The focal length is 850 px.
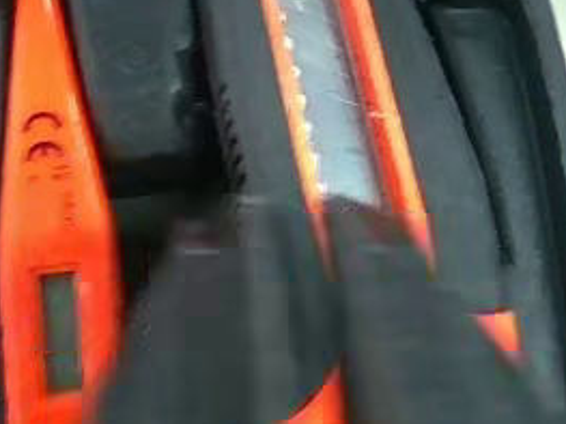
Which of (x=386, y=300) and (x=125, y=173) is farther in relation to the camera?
(x=125, y=173)

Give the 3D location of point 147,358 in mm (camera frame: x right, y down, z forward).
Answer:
(-12, 13, 73)

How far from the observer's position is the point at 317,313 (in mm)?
93

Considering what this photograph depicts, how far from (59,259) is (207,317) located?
5.1cm

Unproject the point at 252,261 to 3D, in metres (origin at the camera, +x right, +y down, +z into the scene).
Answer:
(-0.003, 0.005, 0.088)

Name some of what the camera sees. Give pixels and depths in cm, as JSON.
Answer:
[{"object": "slim red tester screwdriver", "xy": [57, 306], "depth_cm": 12.0}, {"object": "orange-black utility knife", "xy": [304, 29], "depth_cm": 12.9}]

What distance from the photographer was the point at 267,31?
128 millimetres

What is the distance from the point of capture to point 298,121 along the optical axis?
0.405ft

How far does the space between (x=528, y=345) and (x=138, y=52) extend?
72mm

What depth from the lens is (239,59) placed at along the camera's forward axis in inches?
4.99

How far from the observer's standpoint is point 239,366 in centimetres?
7.1

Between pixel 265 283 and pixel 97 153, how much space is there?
57 mm

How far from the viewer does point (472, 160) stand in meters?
0.126

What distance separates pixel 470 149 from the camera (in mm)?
127

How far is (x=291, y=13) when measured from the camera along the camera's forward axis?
0.130m

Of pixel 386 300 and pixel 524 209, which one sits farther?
pixel 524 209

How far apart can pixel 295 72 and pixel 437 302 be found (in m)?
0.056
